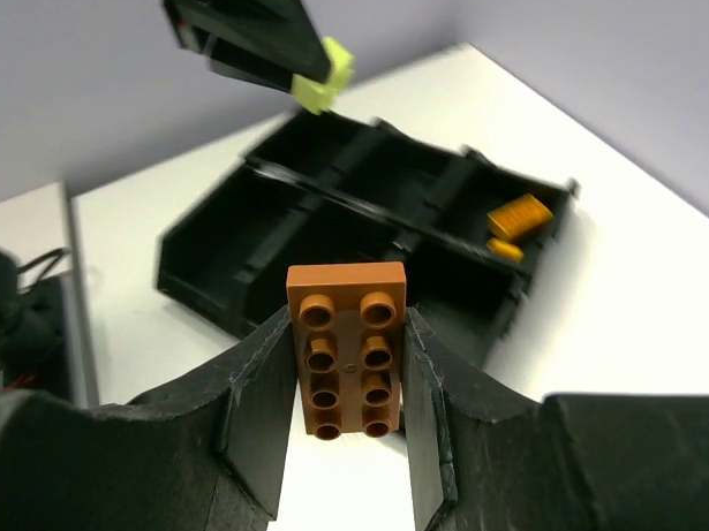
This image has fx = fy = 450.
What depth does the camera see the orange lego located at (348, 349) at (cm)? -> 13.4 centimeters
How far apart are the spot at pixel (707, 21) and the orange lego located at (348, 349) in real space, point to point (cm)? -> 52.1 centimeters
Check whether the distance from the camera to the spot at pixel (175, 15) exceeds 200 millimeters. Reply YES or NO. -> YES
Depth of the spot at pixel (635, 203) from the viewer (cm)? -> 53.5 centimeters
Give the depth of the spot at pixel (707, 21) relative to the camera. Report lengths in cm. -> 42.3 centimeters
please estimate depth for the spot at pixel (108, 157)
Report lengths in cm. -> 70.2 centimeters
